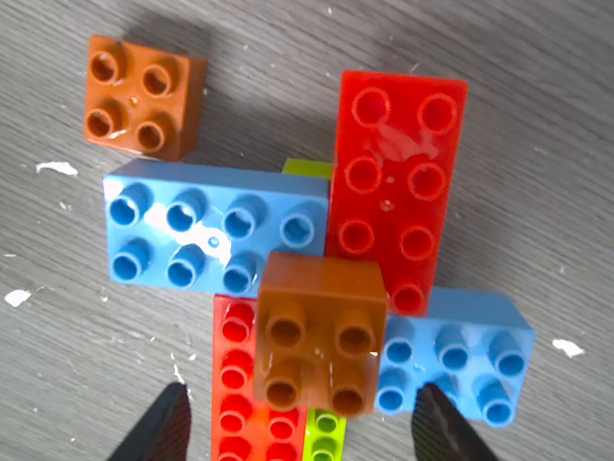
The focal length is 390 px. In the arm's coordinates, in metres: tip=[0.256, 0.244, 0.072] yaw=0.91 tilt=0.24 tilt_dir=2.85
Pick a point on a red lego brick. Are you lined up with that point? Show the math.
Red lego brick: pixel (401, 113)
Going straight down, the gripper lands at: (311, 398)
Offset right in the image ≈ 0.019 m
Offset up in the image ≈ 0.063 m
Image right, in the arm's axes = (cos(yaw), sin(yaw)) = (cos(0.91), sin(0.91)) = (0.614, 0.790)
Image up, in the arm's axes = (-sin(yaw), cos(yaw)) = (-0.790, 0.614)
Move = offset right × image right + offset up × image up = 0.019 × (0.614, 0.790) + 0.063 × (-0.790, 0.614) = (-0.038, 0.054) m
New position = tip + move = (0.256, 0.244) + (-0.038, 0.054) = (0.218, 0.298) m
Length of the move = √((-0.038)² + 0.054²) = 0.066 m
Lined up (within 0.02 m)? 0.066 ≥ 0.02, so no
